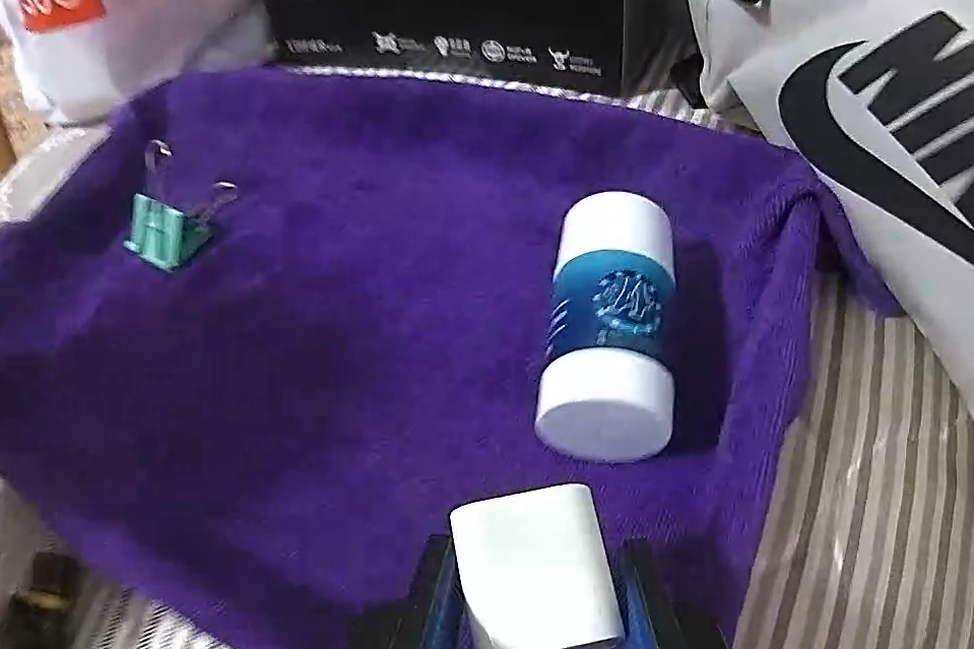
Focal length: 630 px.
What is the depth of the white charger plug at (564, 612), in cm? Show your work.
True size ≈ 2.4 cm
Opposite edges: (472, 632), (616, 602)
Apparent size = √((616 - 472)² + (632 - 602)²) = 147 px
Distance = focal length × true size / apparent size = 630 × 2.4 / 147 = 10.3 cm
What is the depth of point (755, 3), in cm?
18.1
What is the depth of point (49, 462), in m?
0.179
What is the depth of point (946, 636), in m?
0.145
